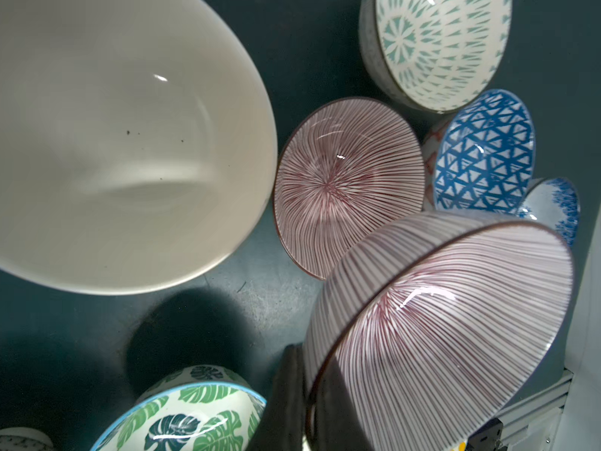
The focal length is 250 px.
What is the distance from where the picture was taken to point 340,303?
0.246 feet

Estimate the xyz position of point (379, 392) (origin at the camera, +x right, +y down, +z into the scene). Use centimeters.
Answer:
(3.8, 7.4, 12.0)

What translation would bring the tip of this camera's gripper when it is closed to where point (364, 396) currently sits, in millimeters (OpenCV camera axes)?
(26, 26, 21)

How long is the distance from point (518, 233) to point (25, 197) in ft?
0.672

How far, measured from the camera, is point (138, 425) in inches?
7.97

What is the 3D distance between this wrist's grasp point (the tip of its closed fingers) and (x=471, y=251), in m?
0.081

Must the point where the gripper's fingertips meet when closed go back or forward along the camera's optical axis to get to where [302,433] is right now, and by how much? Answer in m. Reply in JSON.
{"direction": "back", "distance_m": 0.032}

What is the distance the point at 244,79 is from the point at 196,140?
0.234 ft

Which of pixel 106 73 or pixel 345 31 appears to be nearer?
pixel 106 73

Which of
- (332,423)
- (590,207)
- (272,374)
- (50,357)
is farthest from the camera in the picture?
(590,207)

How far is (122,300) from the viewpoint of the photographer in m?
0.188

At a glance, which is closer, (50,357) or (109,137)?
(109,137)

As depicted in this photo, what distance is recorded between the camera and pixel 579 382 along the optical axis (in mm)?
461

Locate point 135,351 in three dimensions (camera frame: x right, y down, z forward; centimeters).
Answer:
(-12.5, 9.0, 19.9)

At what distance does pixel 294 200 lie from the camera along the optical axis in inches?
6.59

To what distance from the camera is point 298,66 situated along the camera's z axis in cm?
18.5

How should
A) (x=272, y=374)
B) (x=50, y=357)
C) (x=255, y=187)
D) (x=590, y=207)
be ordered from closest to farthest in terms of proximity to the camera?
(x=255, y=187), (x=50, y=357), (x=272, y=374), (x=590, y=207)

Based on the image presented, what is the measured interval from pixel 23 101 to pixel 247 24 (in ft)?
0.434

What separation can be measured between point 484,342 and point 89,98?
247mm

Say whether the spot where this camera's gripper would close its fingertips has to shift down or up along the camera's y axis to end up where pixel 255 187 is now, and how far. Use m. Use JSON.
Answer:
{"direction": "up", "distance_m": 0.067}

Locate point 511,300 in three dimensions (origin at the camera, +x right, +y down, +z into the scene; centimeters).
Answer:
(9.7, 3.2, 11.2)

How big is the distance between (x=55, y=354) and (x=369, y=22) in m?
0.289

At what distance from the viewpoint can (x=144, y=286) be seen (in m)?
0.114

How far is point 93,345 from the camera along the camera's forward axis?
0.189 metres

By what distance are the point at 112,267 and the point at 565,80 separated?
1.538 ft

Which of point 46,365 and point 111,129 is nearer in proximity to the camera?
point 111,129

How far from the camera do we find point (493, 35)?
17.3 cm
